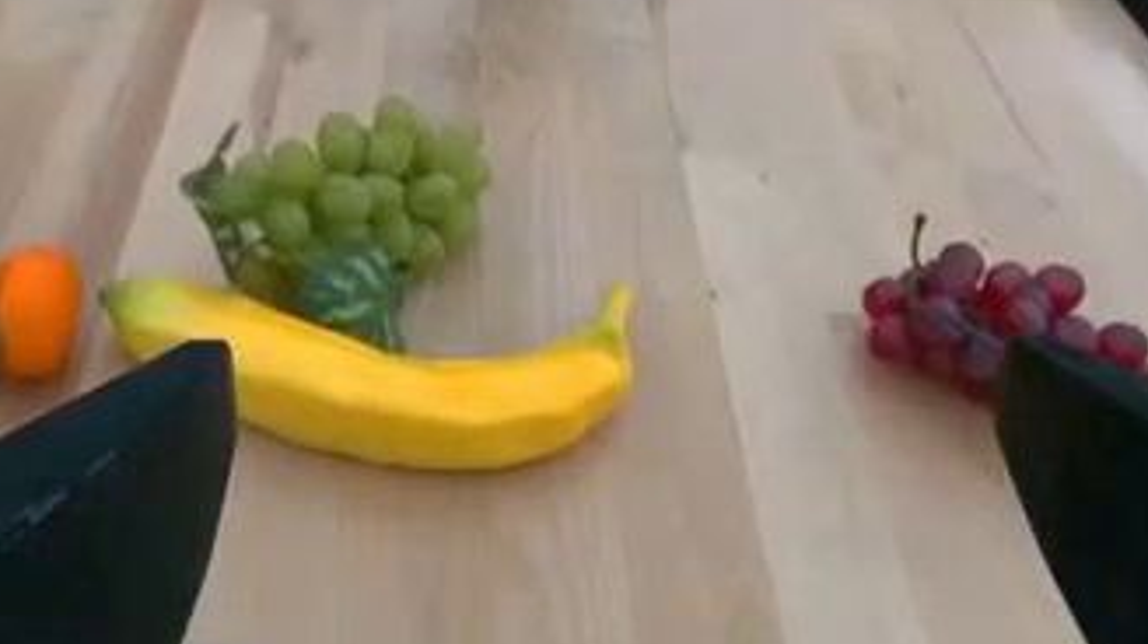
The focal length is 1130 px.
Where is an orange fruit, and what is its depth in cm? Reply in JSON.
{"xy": [36, 274], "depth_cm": 37.6}
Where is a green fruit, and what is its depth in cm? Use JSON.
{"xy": [341, 141], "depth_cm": 41.7}
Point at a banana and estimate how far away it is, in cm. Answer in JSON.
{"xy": [404, 411], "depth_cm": 36.5}
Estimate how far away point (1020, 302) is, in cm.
41.3
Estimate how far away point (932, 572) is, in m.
0.372
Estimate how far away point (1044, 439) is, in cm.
9.9
